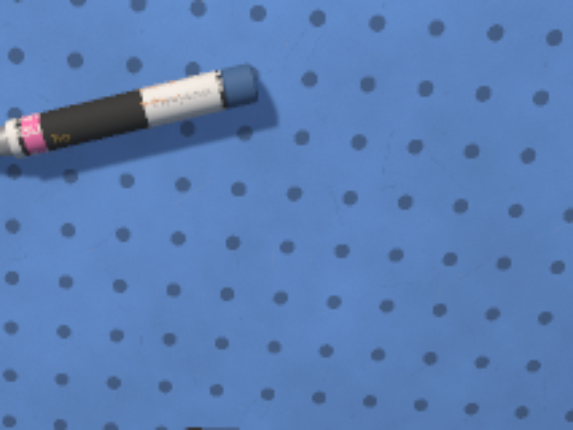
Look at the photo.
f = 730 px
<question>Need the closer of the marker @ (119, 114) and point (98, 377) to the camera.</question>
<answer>marker @ (119, 114)</answer>
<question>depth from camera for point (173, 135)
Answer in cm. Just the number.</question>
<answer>30.6</answer>
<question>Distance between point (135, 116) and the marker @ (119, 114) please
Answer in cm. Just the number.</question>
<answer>0.7</answer>
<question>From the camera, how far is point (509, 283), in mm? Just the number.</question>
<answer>347</answer>
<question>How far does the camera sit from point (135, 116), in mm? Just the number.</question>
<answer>286</answer>
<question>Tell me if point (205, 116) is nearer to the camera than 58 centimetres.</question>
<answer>Yes.</answer>
